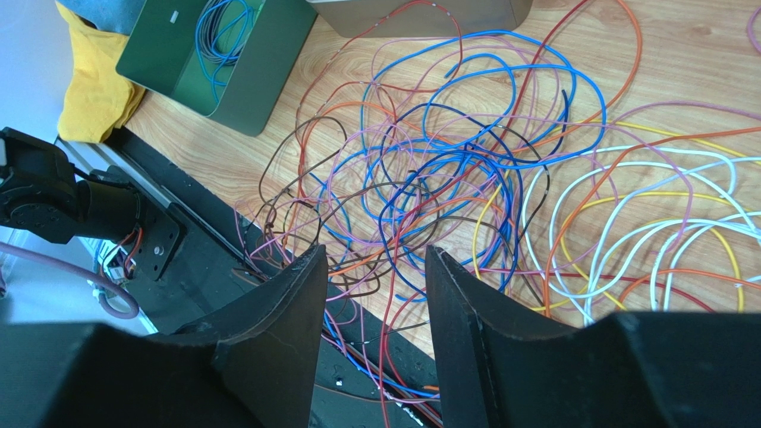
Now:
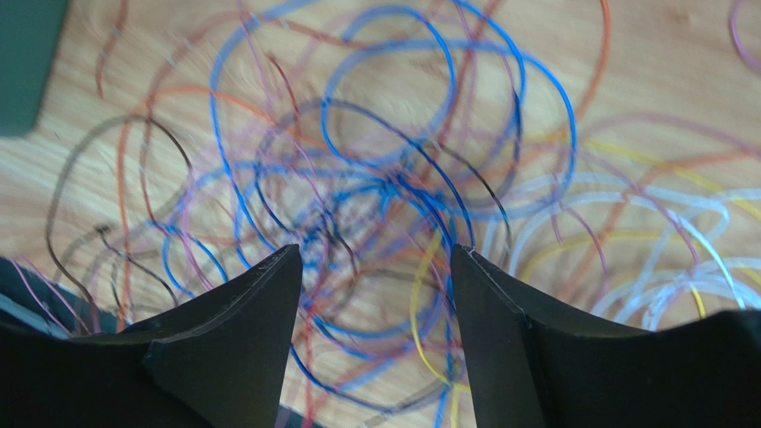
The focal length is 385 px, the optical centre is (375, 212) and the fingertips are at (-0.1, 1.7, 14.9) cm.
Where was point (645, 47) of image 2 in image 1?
[672, 55]
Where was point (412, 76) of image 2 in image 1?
[492, 88]
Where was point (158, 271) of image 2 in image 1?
[311, 217]
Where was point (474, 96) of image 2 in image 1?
[533, 98]
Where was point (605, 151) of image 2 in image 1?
[637, 129]
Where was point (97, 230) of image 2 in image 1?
[283, 191]
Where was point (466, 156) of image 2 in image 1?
[524, 135]
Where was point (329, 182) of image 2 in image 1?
[426, 156]
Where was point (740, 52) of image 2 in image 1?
[758, 50]
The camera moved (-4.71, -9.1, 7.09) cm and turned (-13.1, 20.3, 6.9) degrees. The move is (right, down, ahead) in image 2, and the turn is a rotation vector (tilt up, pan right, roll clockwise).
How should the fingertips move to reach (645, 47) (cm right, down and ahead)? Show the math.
Same point in image 1: (672, 55)
Lens distortion: small
With the camera's turn undone = (672, 55) rotated by (13.1, -20.3, -6.9) degrees = (494, -46)
Disparity in x = 494 − 645 = -151 px
Pixels from centre = 494 − 375 = 119 px
Depth = (focal length × move right − pixels from centre × move ahead) ÷ disparity = (385 × (-4.71) − 119 × 7.09) ÷ (-151) = (-1813.35 − 843.71) ÷ (-151) = -2657.06 ÷ (-151) = 17.6 cm
Right of the camera ≈ 12.5 cm
Down from the camera ≈ -7.6 cm
Offset = (right, down, depth) − fingertips = (12.5, -7.6, 17.6) − (-0.1, 1.7, 14.9) = (12.6, -9.3, 2.7) cm
Would the fingertips close on that exact spot? no
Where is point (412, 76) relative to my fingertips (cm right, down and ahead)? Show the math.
Same point in image 1: (492, 88)
Lens distortion: small
With the camera's turn undone = (492, 88) rotated by (13.1, -20.3, -6.9) degrees = (334, -18)
Disparity in y = -18 − 76 = -94 px
Pixels from centre = -18 − 212 = -230 px
Depth = (focal length × move down − pixels from centre × move ahead) ÷ disparity = (385 × (-9.1) − (-230) × 7.09) ÷ (-94) = (-3503.5 − (-1630.7)) ÷ (-94) = -1872.8 ÷ (-94) = 19.9 cm
Right of the camera = (x − centre x) × depth ÷ focal length = (412 − 375) × 19.9 ÷ 385 = 1.9 cm
Down from the camera = (y − centre y) × depth ÷ focal length = (76 − 212) × 19.9 ÷ 385 = -7.0 cm
Offset = (right, down, depth) − fingertips = (1.9, -7.0, 19.9) − (-0.1, 1.7, 14.9) = (2.0, -8.7, 5.0) cm
Would the fingertips close on that exact spot? no
